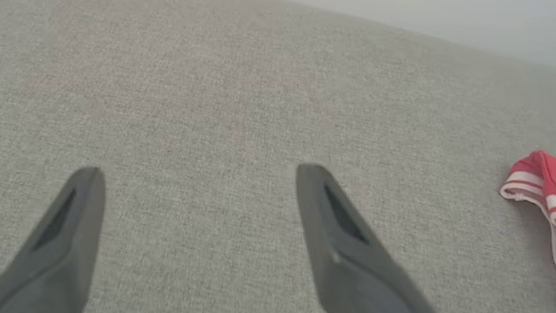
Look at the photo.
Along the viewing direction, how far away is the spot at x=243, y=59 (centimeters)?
Roughly 34cm.
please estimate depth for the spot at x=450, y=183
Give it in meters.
Close to 0.29m.
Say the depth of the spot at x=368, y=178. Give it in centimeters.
The spot at x=368, y=178 sits about 28cm away.
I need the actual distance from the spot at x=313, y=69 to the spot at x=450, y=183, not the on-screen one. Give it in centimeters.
approx 12cm
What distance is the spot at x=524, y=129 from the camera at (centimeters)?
Roughly 33cm.
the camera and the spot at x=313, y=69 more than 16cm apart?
Yes.
